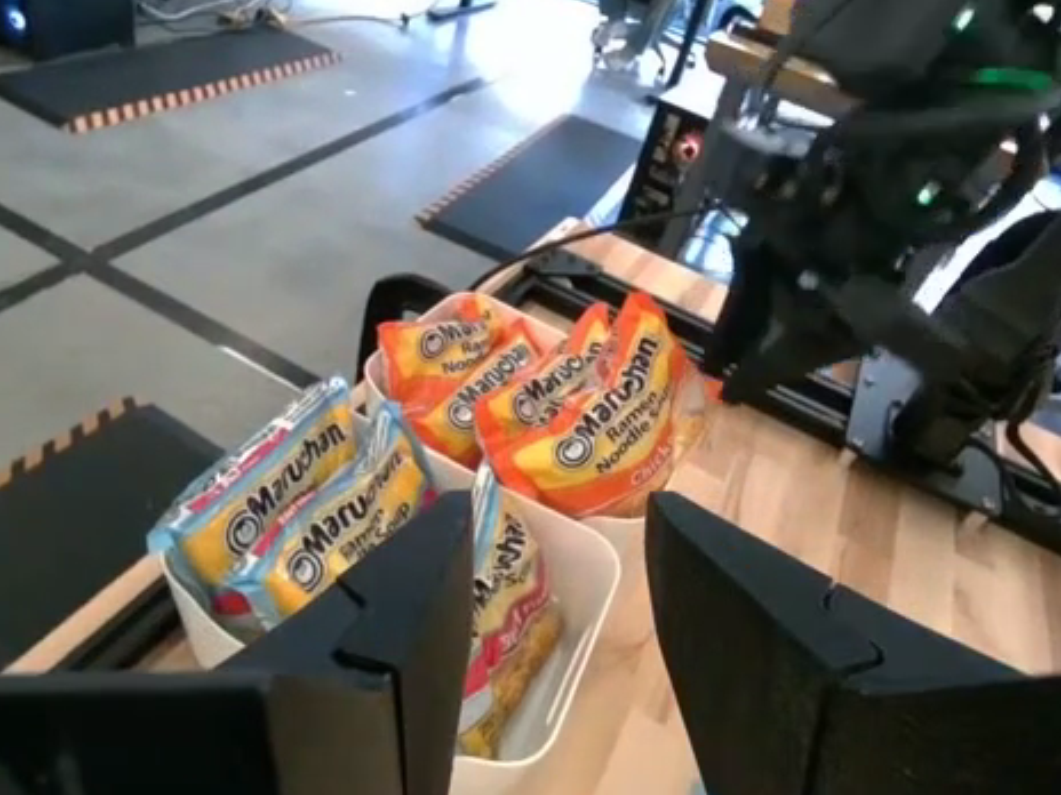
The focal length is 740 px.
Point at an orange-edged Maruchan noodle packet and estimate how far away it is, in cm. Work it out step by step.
Pixel: (435, 348)
Opposite edges: (432, 323), (454, 388)
Apparent size = sqrt((454 - 432)^2 + (388 - 323)^2) = 69 px
Physical size ≈ 4.6 cm
Distance from the camera = focal length * physical size / apparent size = 740 * 4.6 / 69 = 49.3 cm
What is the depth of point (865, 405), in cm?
64.9
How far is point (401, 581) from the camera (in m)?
0.07
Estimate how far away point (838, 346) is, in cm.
37.4
